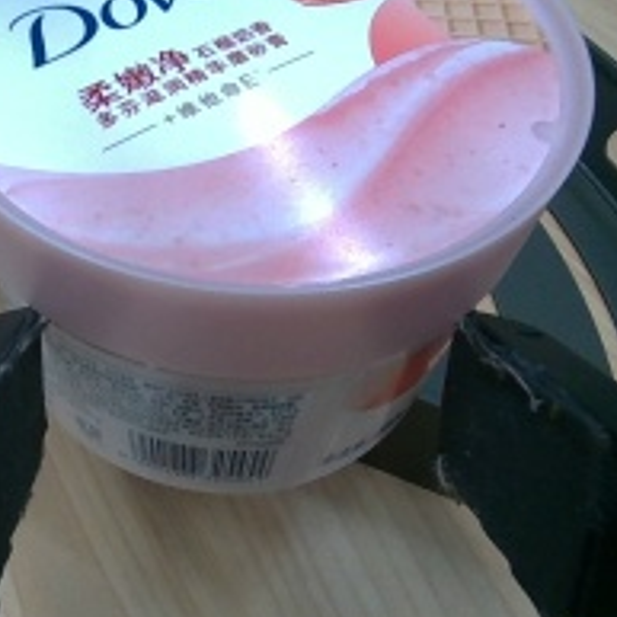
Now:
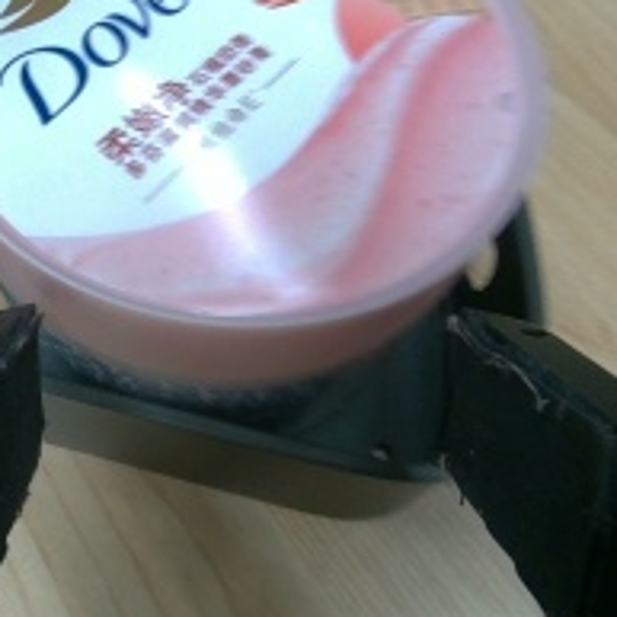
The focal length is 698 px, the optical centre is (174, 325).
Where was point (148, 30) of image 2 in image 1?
moved
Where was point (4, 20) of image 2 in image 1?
moved
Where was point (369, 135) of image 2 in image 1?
moved
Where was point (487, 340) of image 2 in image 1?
on the gripper
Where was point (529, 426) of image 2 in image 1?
on the gripper
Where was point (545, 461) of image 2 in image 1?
on the gripper
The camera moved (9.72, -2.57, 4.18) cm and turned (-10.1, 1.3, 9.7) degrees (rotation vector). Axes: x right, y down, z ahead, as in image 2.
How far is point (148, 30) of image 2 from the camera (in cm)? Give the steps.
In image 1: it moved, so can't triangulate
Depth by eye ≈ 10.7 cm
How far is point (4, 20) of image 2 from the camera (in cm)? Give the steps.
In image 1: it moved, so can't triangulate
Depth by eye ≈ 9.2 cm
